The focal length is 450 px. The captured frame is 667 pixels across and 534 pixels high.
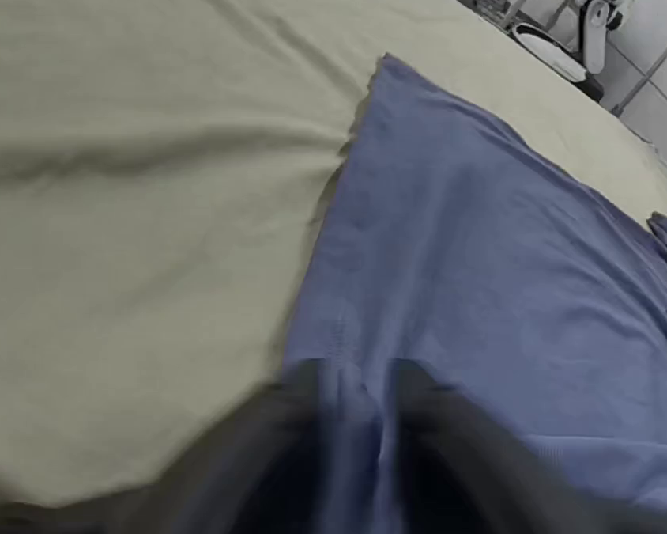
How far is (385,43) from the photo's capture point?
454 mm

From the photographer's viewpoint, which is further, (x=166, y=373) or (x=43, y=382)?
(x=166, y=373)

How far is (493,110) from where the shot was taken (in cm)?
48.7

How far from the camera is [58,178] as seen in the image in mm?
165

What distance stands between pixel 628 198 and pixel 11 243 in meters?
0.71

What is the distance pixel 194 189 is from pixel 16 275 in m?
0.09

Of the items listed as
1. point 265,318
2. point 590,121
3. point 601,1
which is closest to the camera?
point 265,318

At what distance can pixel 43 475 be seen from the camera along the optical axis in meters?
0.11

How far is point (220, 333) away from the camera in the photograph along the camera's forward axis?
6.58 inches

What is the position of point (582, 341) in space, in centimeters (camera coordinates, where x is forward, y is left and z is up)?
(24.0, -14.4, -5.0)

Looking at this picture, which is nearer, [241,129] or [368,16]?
[241,129]

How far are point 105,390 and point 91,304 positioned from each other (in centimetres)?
3.2

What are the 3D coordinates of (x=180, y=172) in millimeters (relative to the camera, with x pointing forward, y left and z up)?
(203, 73, 43)

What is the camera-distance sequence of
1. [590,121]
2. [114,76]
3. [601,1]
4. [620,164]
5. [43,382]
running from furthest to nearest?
1. [601,1]
2. [590,121]
3. [620,164]
4. [114,76]
5. [43,382]

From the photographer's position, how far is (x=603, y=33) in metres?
2.19

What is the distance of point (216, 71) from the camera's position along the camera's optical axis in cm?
26.6

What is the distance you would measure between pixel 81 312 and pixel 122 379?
2.8cm

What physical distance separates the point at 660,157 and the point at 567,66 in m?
1.57

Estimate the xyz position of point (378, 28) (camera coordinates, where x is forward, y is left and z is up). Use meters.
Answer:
(0.479, -0.053, 0.282)

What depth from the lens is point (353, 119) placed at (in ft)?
1.01

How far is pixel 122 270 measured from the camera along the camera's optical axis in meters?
0.16

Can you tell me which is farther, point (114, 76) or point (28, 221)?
point (114, 76)

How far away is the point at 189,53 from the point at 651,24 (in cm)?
434.4
